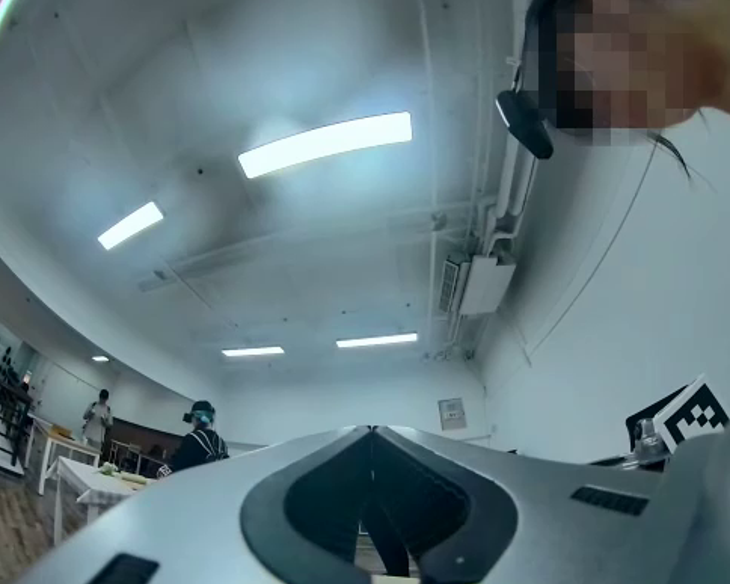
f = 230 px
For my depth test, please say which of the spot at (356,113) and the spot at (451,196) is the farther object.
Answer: It would be the spot at (451,196).
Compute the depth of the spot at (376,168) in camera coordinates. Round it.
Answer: I'd estimate 2.3 metres.
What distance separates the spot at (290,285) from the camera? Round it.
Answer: About 3.4 metres.
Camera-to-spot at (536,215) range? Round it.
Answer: 2.1 metres, roughly.
